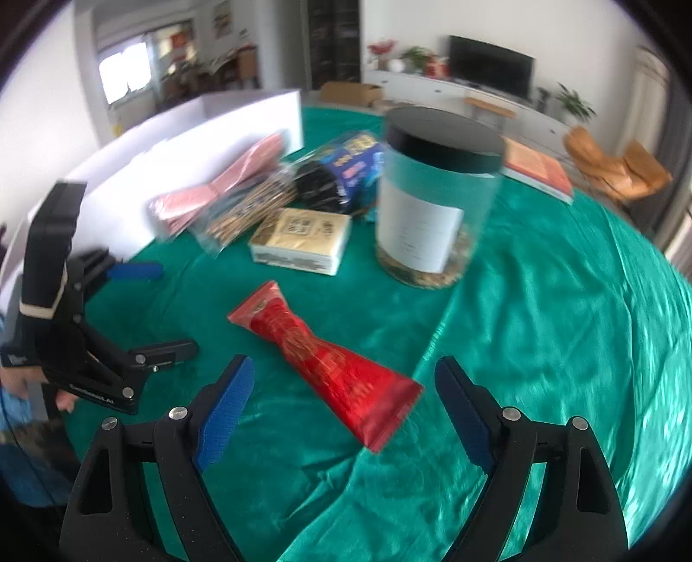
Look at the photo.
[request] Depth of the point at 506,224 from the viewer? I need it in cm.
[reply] 25.6 centimetres.
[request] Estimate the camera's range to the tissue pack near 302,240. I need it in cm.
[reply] 20.7 centimetres.
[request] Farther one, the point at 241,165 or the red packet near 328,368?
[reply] The point at 241,165.
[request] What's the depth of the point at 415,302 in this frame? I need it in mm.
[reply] 197 millimetres.
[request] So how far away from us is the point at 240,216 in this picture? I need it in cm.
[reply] 24.5 centimetres.
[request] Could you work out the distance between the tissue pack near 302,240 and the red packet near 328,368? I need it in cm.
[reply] 10.7 centimetres.
